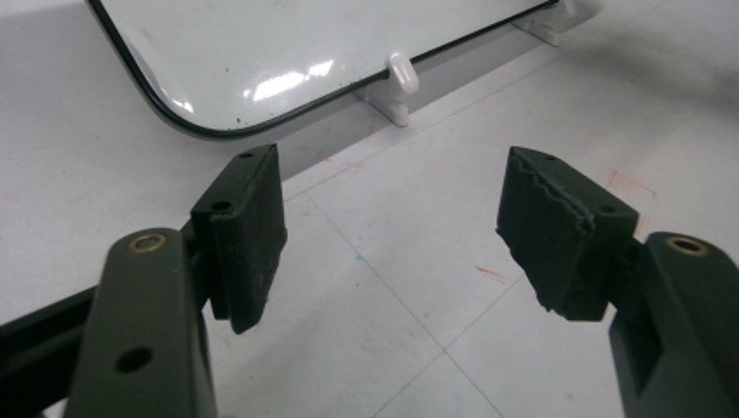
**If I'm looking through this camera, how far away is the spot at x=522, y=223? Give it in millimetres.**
101 millimetres

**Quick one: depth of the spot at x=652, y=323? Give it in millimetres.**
64 millimetres

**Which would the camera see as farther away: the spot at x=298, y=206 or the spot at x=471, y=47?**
the spot at x=471, y=47

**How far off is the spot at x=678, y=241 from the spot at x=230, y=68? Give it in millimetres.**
154 millimetres

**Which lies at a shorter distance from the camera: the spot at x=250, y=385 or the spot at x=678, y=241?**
the spot at x=678, y=241

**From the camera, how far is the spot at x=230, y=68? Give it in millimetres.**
153 millimetres

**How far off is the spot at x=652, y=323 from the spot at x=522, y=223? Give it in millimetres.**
41 millimetres

